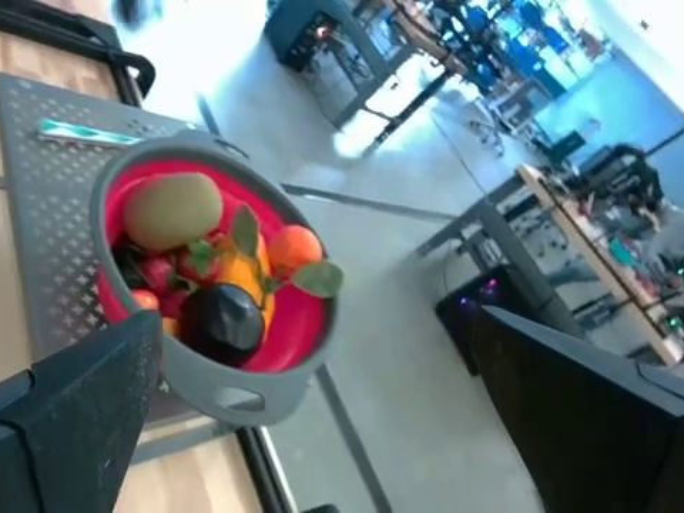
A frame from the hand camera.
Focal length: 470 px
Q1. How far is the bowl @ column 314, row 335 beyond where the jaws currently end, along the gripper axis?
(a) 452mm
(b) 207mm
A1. (b)

